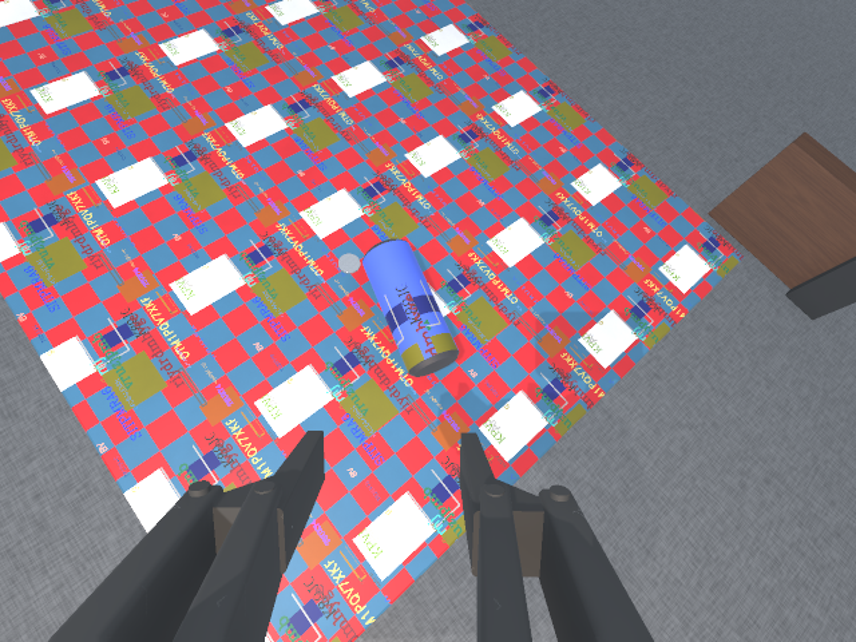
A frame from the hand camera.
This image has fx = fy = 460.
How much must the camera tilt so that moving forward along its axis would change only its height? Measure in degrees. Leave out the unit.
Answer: 24
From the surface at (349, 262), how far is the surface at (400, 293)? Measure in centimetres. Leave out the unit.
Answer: 9
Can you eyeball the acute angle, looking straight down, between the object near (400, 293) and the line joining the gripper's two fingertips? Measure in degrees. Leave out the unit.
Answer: 66
